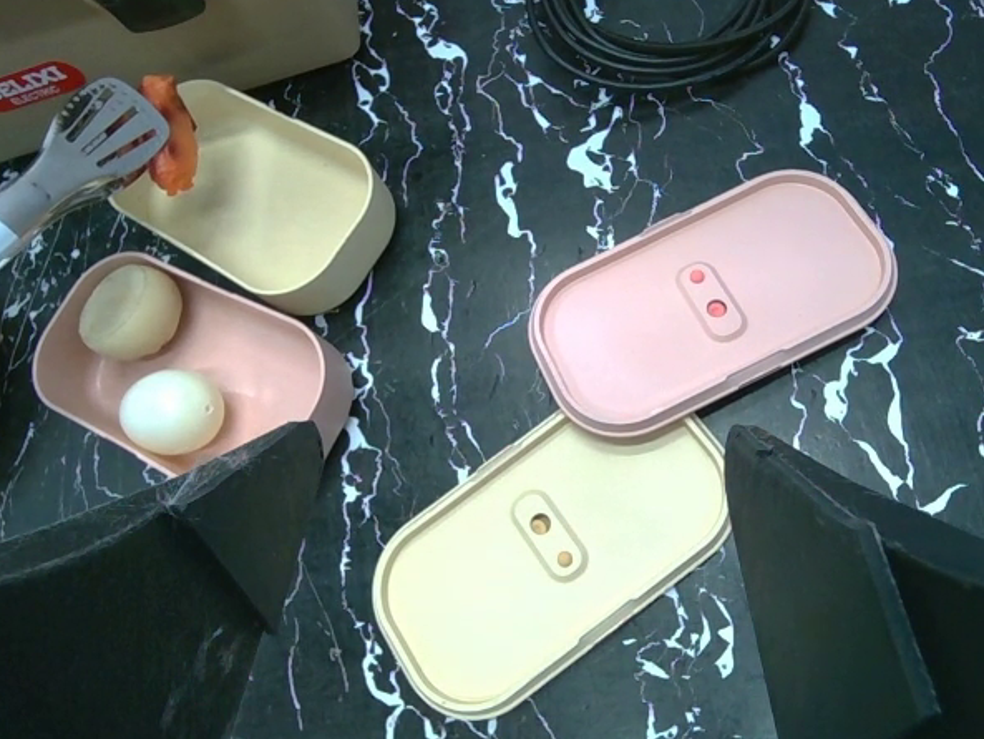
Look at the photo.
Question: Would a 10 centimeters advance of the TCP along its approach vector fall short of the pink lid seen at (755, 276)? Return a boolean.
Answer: True

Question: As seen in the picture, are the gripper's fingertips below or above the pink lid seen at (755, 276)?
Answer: In the picture, the gripper's fingertips are below the pink lid seen at (755, 276).

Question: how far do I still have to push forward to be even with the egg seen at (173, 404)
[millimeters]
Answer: About 145 millimeters.

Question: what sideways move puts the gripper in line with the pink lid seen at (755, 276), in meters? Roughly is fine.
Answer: About 0.12 meters to the right, I think.

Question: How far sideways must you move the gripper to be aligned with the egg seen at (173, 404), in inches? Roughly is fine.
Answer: 8 inches to the left or so.

